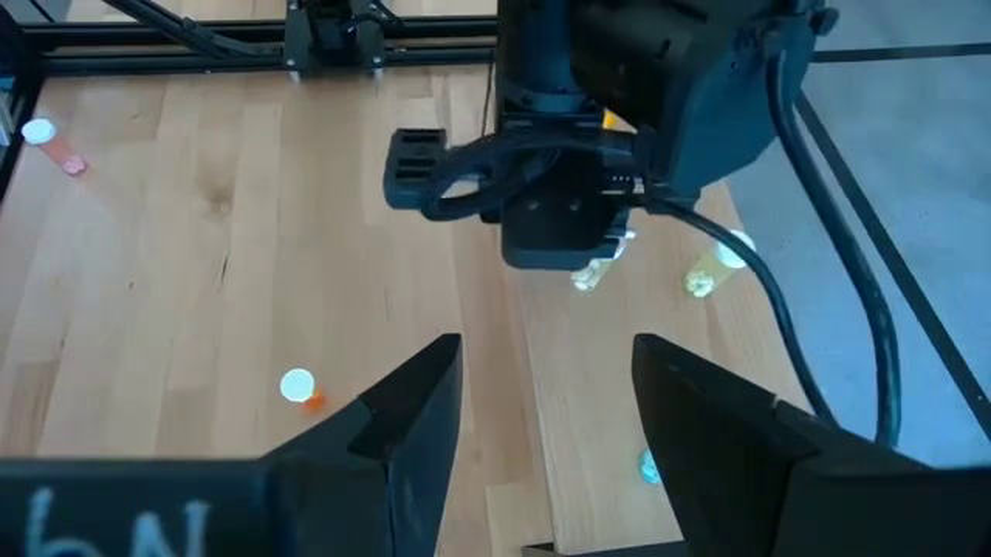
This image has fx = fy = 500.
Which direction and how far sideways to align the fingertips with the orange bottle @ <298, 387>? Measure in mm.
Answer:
left 172 millimeters
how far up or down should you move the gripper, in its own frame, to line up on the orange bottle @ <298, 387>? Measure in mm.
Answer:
down 176 millimeters
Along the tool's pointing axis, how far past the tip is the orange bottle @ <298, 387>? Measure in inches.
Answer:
10.0 inches
